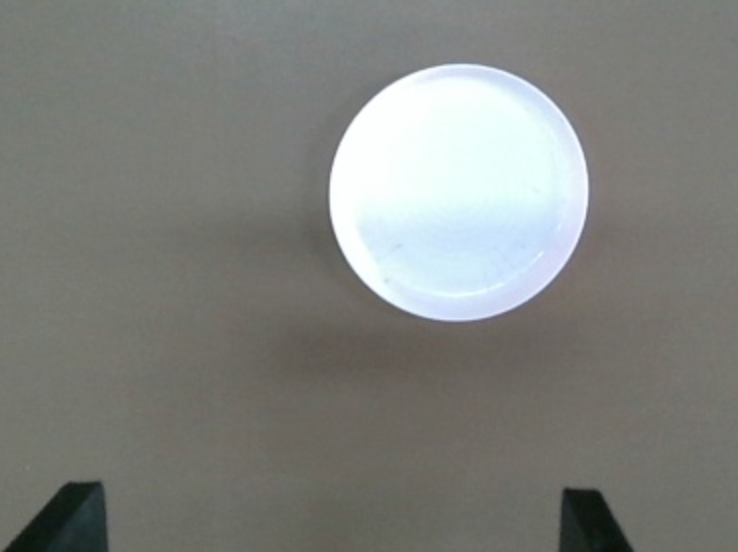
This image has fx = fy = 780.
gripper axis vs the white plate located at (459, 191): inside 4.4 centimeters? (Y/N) N
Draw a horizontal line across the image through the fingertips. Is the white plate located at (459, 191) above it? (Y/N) Y
